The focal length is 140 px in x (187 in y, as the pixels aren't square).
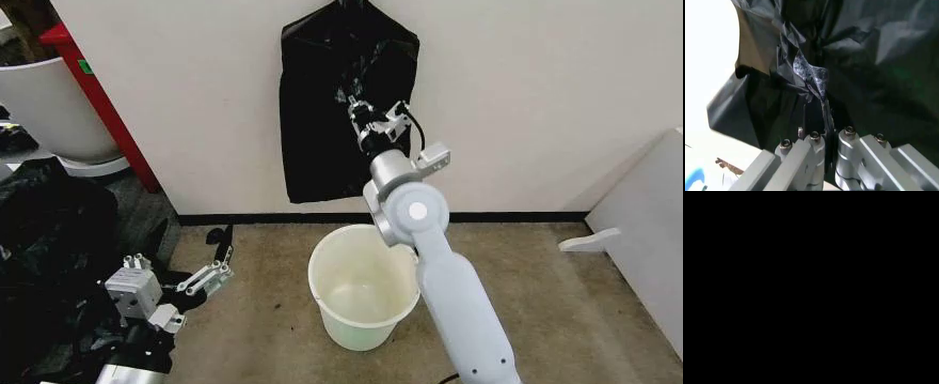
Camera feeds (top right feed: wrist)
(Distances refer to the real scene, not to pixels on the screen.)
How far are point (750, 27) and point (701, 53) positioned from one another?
21.5cm

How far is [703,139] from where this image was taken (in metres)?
0.513

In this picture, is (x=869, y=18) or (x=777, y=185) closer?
(x=777, y=185)

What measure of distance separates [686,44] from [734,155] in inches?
12.81

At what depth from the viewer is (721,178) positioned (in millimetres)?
1066

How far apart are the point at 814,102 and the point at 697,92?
1.390ft

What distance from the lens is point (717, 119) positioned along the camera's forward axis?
170 millimetres

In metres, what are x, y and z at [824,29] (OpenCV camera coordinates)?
(0.013, -0.055, 0.154)

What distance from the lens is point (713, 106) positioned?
177 mm

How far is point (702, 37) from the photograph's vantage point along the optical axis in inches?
11.10

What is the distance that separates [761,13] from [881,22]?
13.5 cm

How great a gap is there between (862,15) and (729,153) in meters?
0.565

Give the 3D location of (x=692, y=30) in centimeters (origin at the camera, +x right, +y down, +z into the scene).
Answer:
(-25.3, -10.3, 28.2)

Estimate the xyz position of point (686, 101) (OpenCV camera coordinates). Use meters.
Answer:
(-0.397, 0.015, 0.420)

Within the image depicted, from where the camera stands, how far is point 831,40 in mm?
157

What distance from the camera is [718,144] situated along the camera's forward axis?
50.6cm

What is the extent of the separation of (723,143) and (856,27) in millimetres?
539

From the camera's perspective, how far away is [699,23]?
266 mm

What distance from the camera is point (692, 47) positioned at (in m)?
0.307
